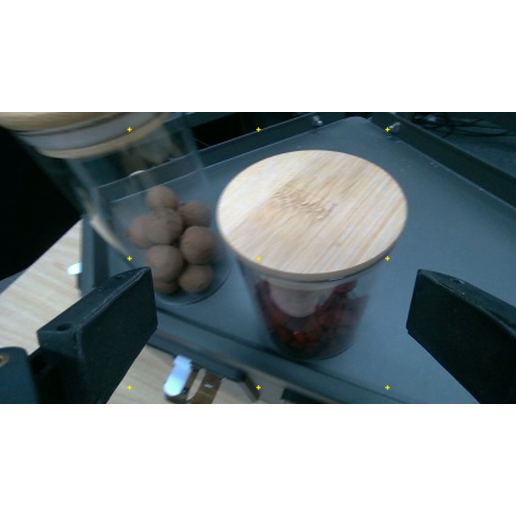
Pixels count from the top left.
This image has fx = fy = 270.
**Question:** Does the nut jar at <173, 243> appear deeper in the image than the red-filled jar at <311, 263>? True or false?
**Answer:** True

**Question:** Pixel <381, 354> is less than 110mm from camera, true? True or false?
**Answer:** False

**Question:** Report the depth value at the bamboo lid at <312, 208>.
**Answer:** About 95mm

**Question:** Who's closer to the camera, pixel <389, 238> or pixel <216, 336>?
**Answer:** Pixel <389, 238>

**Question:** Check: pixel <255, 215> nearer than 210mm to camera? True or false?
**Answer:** True

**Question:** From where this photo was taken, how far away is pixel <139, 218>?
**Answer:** About 121mm

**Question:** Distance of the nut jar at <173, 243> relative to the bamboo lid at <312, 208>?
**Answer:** About 88mm

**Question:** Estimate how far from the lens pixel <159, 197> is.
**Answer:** About 117mm

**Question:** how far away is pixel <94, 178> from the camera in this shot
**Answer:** About 100mm

